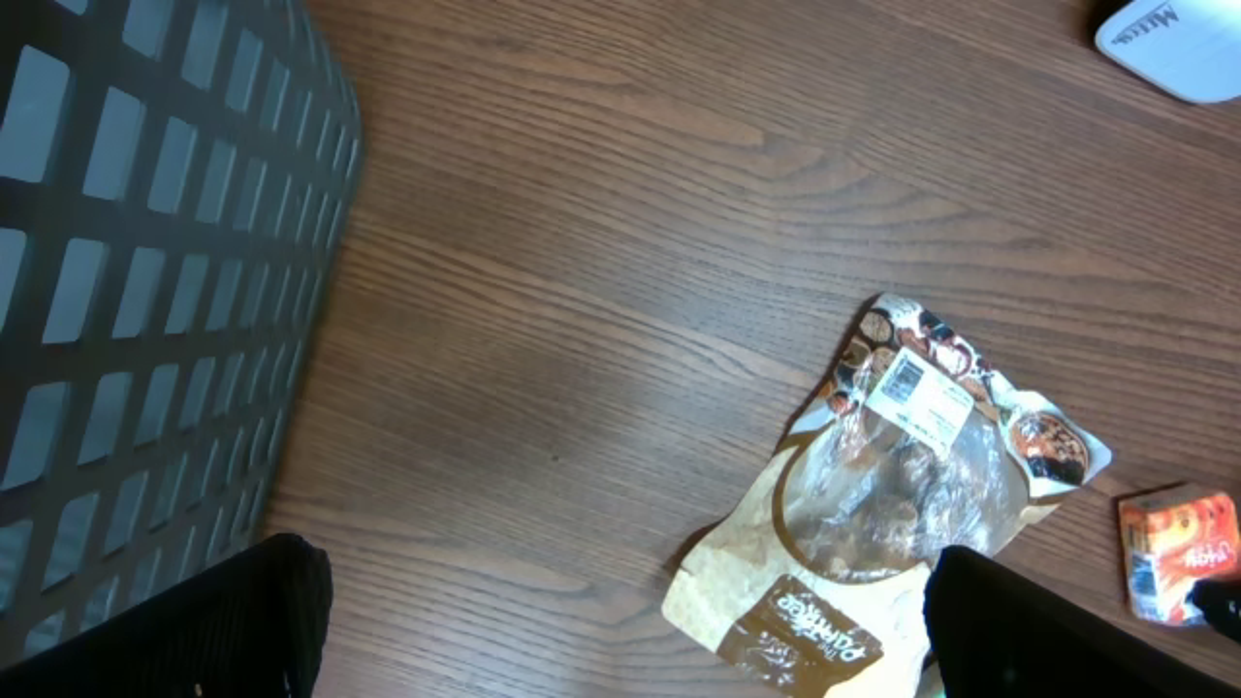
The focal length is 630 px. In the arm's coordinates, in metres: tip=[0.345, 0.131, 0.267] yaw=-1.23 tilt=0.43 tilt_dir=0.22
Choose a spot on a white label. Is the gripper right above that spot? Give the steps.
White label: at (920, 400)
Spot straight below the gripper: (594, 394)
Error right in the picture ≈ 0.179 m
Error up in the picture ≈ 0.001 m
Picture right, in the arm's axes = (cos(yaw), sin(yaw)) = (cos(-1.23), sin(-1.23)) = (0.334, -0.942)
Picture up, in the arm's axes = (-sin(yaw), cos(yaw)) = (0.942, 0.334)
Move = error right × picture right + error up × picture up = 0.179 × (0.334, -0.942) + 0.001 × (0.942, 0.334) = (0.061, -0.168) m
New position = tip + move = (0.345, 0.131) + (0.061, -0.168) = (0.406, -0.037) m
Distance to move = √(0.061² + (-0.168)²) = 0.179 m
Lined up (within 0.02 m)? 0.179 ≥ 0.02, so no
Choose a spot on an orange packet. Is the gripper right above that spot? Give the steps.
Orange packet: at (1177, 522)
Spot straight below the gripper: (594, 394)
Error right in the picture ≈ 0.338 m
Error up in the picture ≈ -0.069 m
Picture right, in the arm's axes = (cos(yaw), sin(yaw)) = (cos(-1.23), sin(-1.23)) = (0.334, -0.942)
Picture up, in the arm's axes = (-sin(yaw), cos(yaw)) = (0.942, 0.334)
Move = error right × picture right + error up × picture up = 0.338 × (0.334, -0.942) + (-0.069) × (0.942, 0.334) = (0.048, -0.341) m
New position = tip + move = (0.345, 0.131) + (0.048, -0.341) = (0.393, -0.210) m
Distance to move = √(0.048² + (-0.341)²) = 0.344 m
Lined up (within 0.02 m)? 0.344 ≥ 0.02, so no
